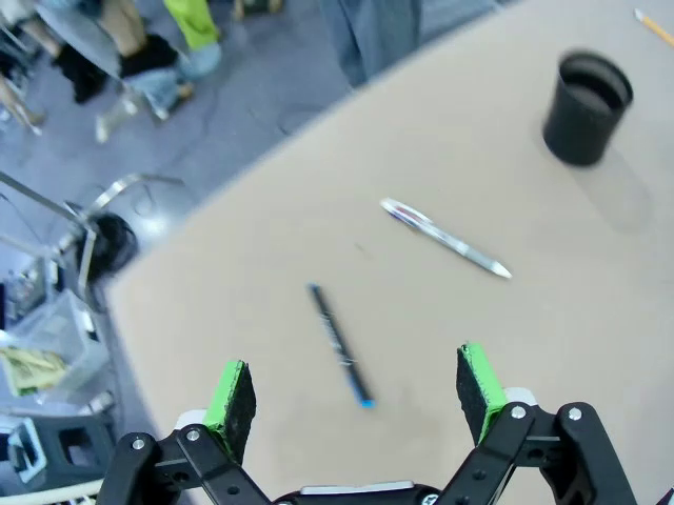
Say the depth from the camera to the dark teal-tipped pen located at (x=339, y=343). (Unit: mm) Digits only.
362
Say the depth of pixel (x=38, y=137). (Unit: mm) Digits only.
2366
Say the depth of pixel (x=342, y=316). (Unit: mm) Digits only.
376
